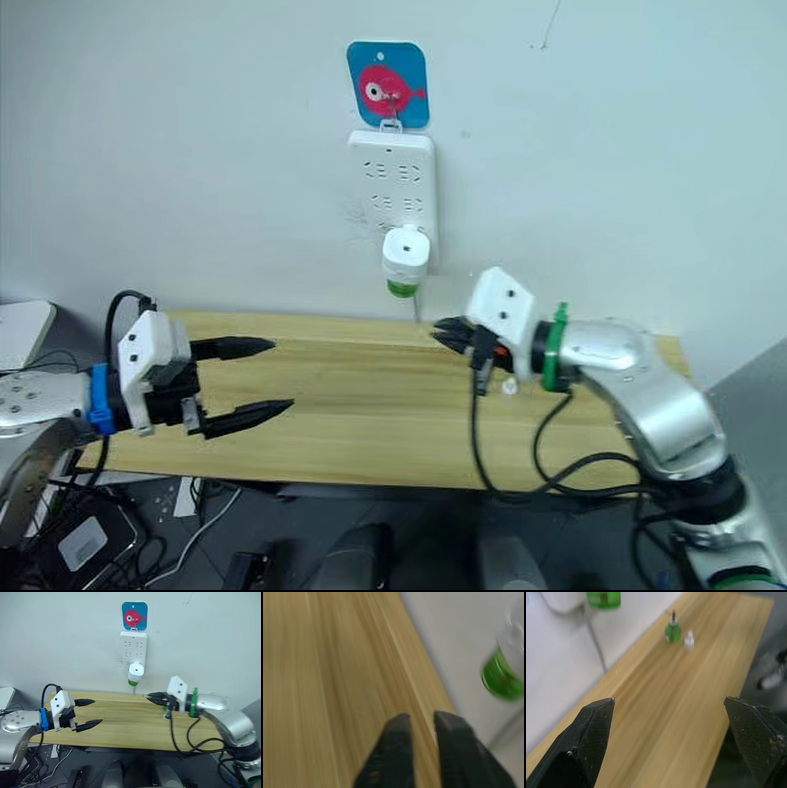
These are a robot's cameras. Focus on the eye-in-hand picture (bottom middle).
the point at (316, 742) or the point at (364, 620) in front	the point at (316, 742)
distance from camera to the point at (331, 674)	40 cm
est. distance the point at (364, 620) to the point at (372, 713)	20 cm
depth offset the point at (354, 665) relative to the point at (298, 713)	8 cm
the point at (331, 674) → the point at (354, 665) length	4 cm
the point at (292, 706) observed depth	35 cm
